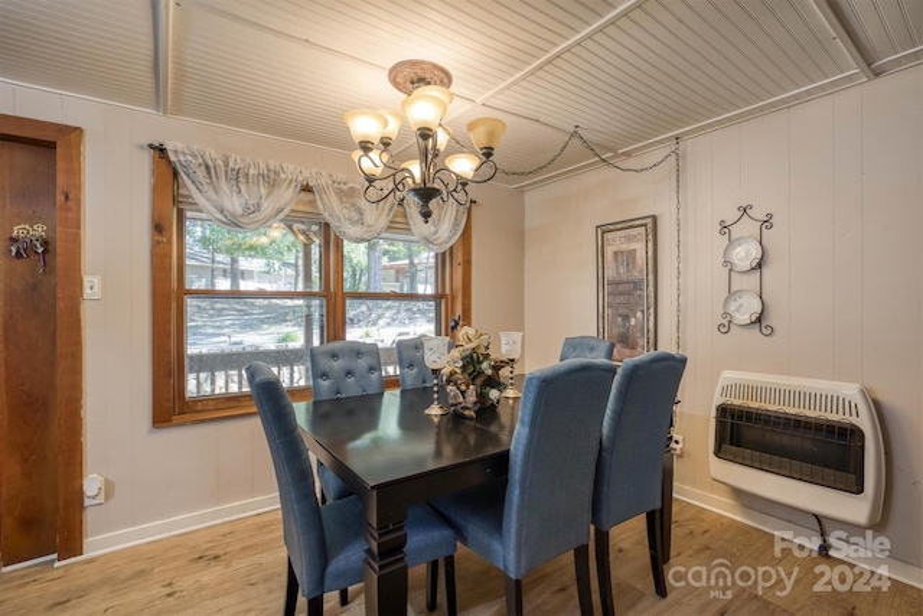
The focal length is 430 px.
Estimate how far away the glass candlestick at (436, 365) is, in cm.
198.6
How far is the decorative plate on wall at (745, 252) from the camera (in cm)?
254.1
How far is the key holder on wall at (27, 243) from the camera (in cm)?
219.2
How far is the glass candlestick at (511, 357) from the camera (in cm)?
222.9
